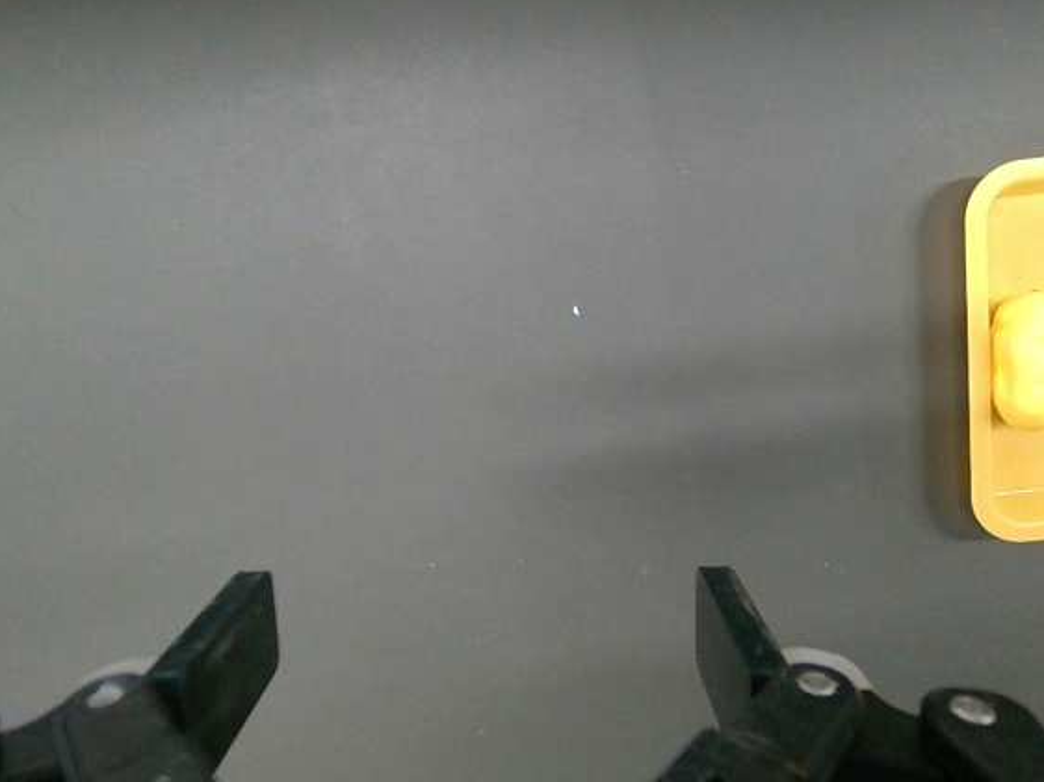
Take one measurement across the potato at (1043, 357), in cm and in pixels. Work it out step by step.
Physical size ≈ 9.1 cm
Edge pixels: (1043, 292), (1043, 430)
Size in the image = 430 - 292 = 138 px
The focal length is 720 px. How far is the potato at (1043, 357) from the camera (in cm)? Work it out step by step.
Depth = focal length * physical size / size in the image = 720 * 9.1 / 138 = 47.5 cm
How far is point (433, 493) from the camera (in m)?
0.535
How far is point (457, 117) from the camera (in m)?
0.492
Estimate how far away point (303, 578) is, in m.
0.548
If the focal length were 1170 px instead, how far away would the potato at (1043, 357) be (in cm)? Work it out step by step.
Depth = focal length * physical size / size in the image = 1170 * 9.1 / 138 = 77.2 cm
